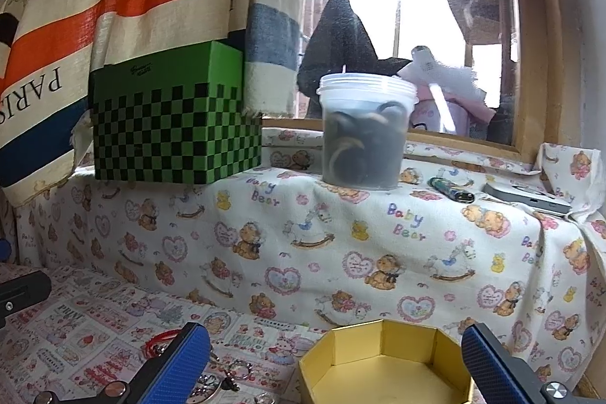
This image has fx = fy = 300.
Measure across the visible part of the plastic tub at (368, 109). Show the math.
True size ≈ 7.7 cm
Edge pixels: (323, 129), (406, 133)
Size in pixels = √((406 − 323)² + (133 − 129)²) = 83 px
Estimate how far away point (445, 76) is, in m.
0.384
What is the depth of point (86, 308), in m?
0.250
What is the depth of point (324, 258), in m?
0.277
